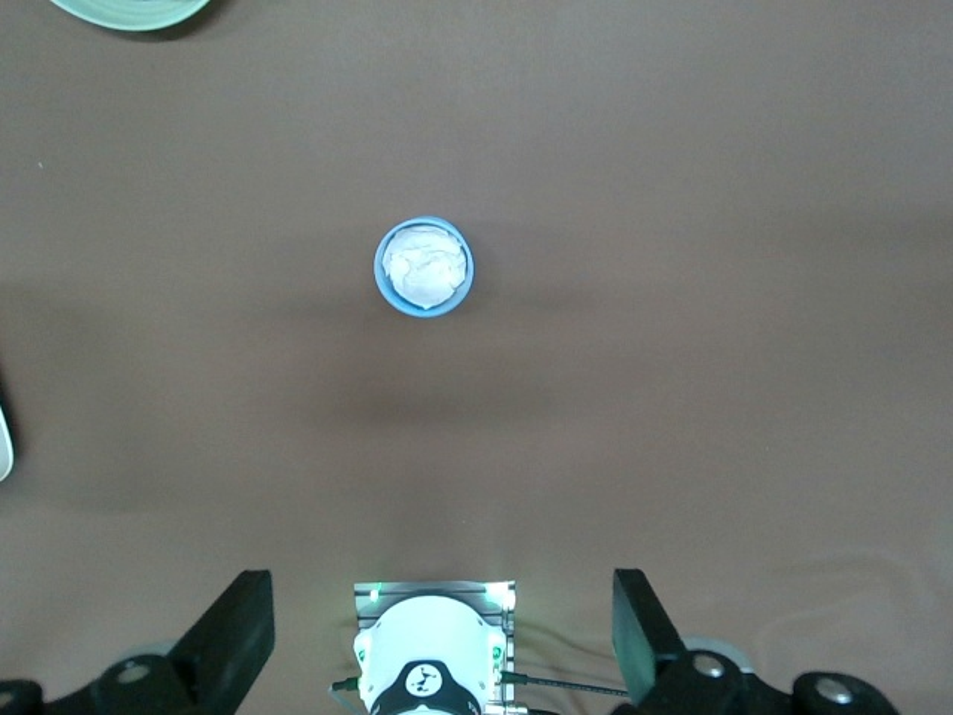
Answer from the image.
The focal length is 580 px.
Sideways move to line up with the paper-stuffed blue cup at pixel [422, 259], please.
Compared with the fingertips, the paper-stuffed blue cup at pixel [422, 259] sits off to the side by 4.0 centimeters to the left.

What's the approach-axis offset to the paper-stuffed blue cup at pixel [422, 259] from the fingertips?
Looking down the gripper's axis, the fingertips are behind the paper-stuffed blue cup at pixel [422, 259] by 33.8 centimeters.

